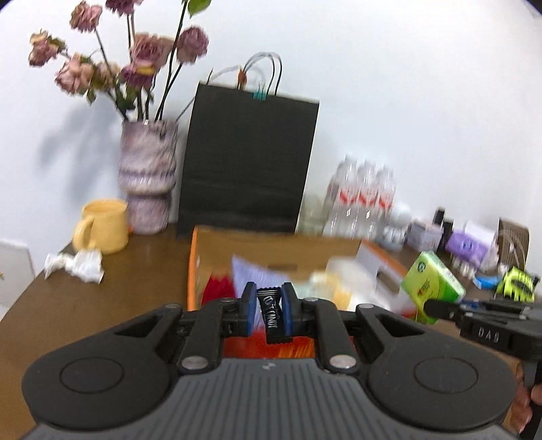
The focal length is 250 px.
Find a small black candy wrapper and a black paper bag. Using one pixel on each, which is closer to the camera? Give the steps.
Small black candy wrapper: pixel (273, 316), depth ≈ 11.8 cm
Black paper bag: pixel (247, 162), depth ≈ 50.3 cm
Depths: 11.8 < 50.3
Closer to the camera: small black candy wrapper
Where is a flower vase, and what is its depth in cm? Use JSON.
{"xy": [147, 183], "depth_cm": 46.5}
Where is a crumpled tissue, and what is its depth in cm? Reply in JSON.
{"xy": [76, 266], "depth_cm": 32.0}
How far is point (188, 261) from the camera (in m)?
0.45
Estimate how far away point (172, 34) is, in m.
0.45
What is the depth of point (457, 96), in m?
0.63
